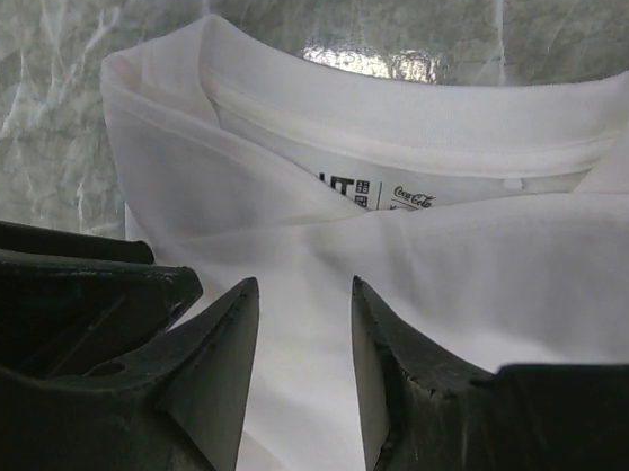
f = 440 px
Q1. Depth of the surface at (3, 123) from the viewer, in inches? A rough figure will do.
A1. Somewhere near 9in.

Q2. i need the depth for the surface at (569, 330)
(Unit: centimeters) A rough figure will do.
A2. The camera is 16cm from the surface at (569, 330).

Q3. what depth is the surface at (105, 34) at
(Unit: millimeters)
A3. About 194mm from the camera.

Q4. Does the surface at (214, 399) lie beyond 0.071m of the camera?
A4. Yes

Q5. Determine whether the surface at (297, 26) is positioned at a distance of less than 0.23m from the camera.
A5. Yes

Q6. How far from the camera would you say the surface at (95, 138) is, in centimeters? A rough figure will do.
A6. 21cm from the camera.

